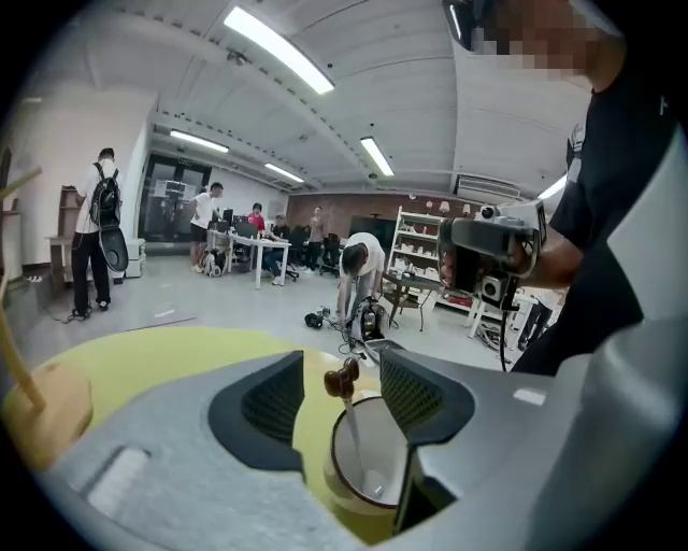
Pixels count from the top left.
Give the depth of the spot at pixel (283, 310) relative to the camera. Use centimeters. Leave out the unit.

215

I need the actual distance from the spot at pixel (399, 184) to the spot at pixel (258, 209), not the on-screen one. Use centimeters. Leave out the unit.

407

please estimate depth for the spot at pixel (342, 197)
Use centimeters. Leave out the unit.

534

Of the spot at pixel (399, 184) and the spot at pixel (258, 209), which has the smaller depth?

spot at pixel (258, 209)

Which one is more in the foreground, the spot at pixel (458, 213) or the spot at pixel (475, 337)?

spot at pixel (475, 337)

If I'm looking through this camera, how far away is the spot at pixel (364, 159) in centimeters? Leave out the unit.

352

Estimate, in the real 3D scene, the distance from the spot at pixel (342, 197) to the spot at pixel (475, 337). Use centimeters. Leave out the unit.

540

